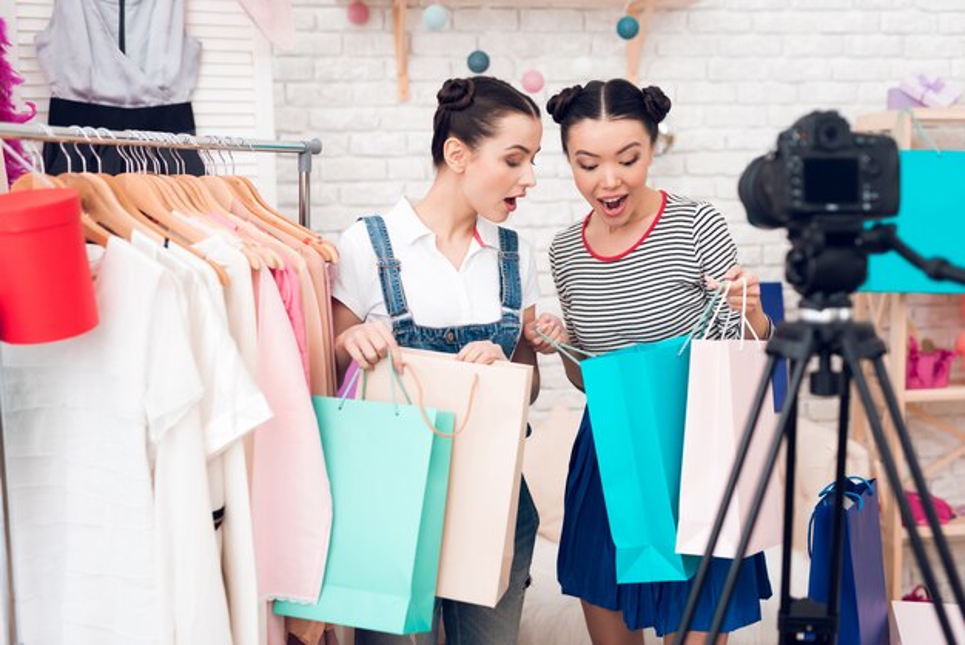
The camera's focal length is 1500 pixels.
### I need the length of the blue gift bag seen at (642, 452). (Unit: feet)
~1.3 feet

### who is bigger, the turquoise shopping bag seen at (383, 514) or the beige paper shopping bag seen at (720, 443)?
The beige paper shopping bag

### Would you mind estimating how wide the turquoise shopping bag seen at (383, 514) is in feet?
~0.8 feet

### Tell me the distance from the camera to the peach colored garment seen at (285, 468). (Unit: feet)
~7.8 feet

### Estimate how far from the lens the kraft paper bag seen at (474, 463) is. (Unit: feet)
~8.0 feet

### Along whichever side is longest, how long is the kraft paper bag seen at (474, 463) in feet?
~1.4 feet

